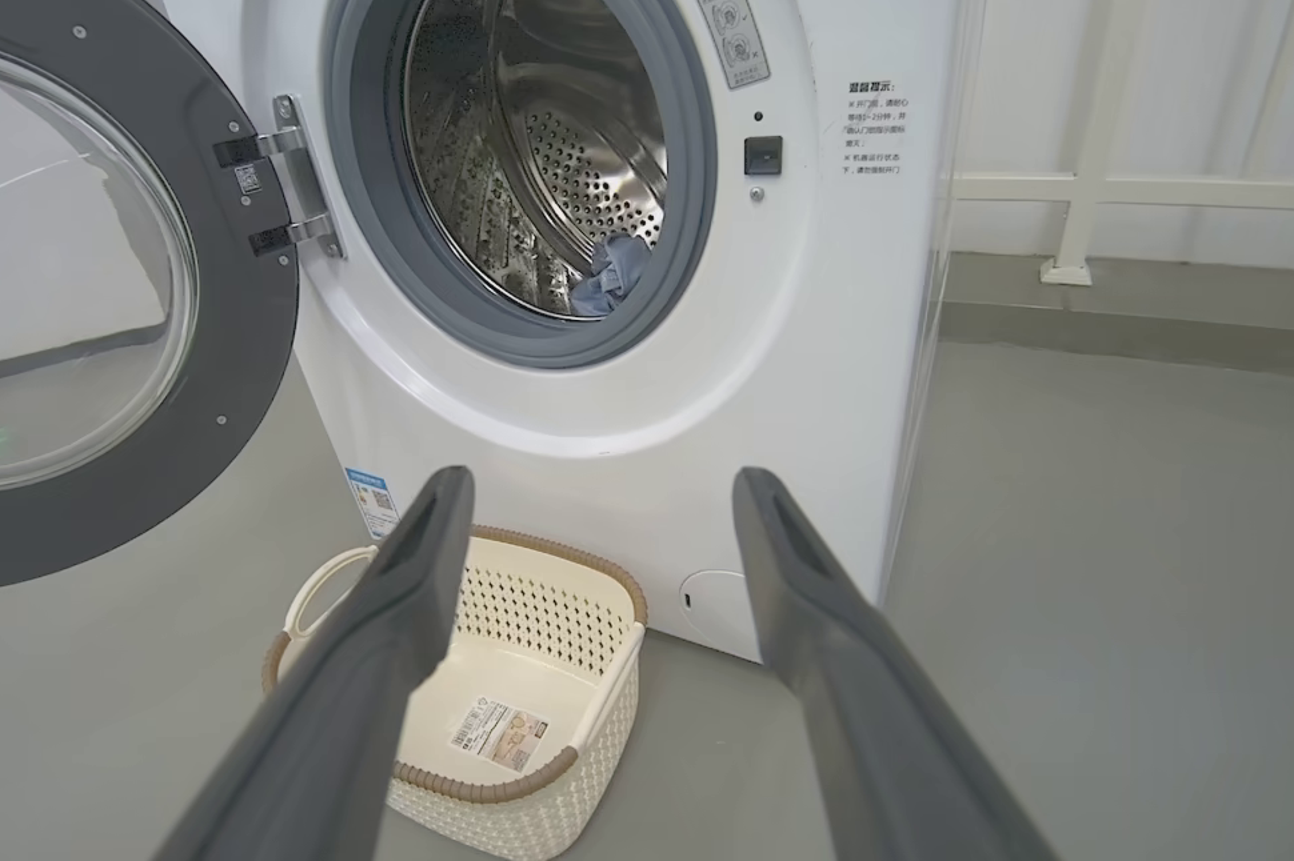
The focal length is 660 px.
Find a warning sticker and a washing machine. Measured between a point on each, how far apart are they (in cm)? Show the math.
Warning sticker: pixel (503, 732), depth ~ 55.9 cm
Washing machine: pixel (579, 79), depth ~ 70.3 cm
Gap in the image plane ~ 62.5 cm
Depth gap = 70.3 - 55.9 = 14.4 cm
Total distance = sqrt(gap in the image plane**2 + depth gap**2) = sqrt(62.5**2 + 14.4**2) = 64.1 cm
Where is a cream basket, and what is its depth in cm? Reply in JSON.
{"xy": [550, 623], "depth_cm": 59.4}
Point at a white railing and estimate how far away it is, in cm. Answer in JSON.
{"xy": [1083, 189], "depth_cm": 92.3}
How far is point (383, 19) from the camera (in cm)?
46.0
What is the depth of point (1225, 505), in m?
0.676
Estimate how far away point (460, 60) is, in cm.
65.1
